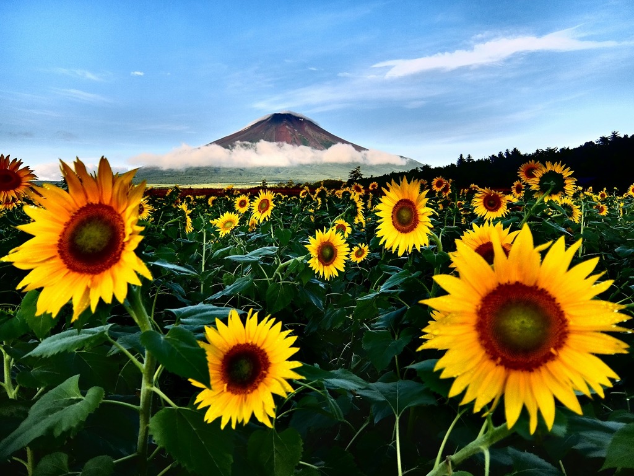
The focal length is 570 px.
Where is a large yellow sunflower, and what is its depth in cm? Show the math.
Location: (246, 369)
Edge pixels: (223, 427), (267, 317)
Size in pixels = √((267 − 223)² + (427 − 317)²) = 118 px
Physical size ≈ 17.1 cm
Depth = focal length × physical size / size in pixels = 570 × 17.1 / 118 = 82.6 cm
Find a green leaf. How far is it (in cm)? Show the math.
Location: (70, 341)
Edge pixels: (25, 355), (111, 325)
Size in pixels = √((111 − 25)² + (355 − 325)²) = 91 px
Physical size ≈ 12.1 cm
Depth = focal length × physical size / size in pixels = 570 × 12.1 / 91 = 75.8 cm
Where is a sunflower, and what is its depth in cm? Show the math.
Location: (525, 328)
Edge pixels: (422, 301), (626, 351)
Size in pixels = √((626 − 422)² + (351 − 301)²) = 210 px
Physical size ≈ 23.0 cm
Depth = focal length × physical size / size in pixels = 570 × 23.0 / 210 = 62.4 cm
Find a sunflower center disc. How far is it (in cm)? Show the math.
Location: (521, 326)
Edge pixels: (480, 304), (560, 346)
Size in pixels = √((560 − 480)² + (346 − 304)²) = 90 px
Physical size ≈ 10.0 cm
Depth = focal length × physical size / size in pixels = 570 × 10.0 / 90 = 63.3 cm
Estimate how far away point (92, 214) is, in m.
0.73
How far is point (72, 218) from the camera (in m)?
0.75
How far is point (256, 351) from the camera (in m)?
0.84
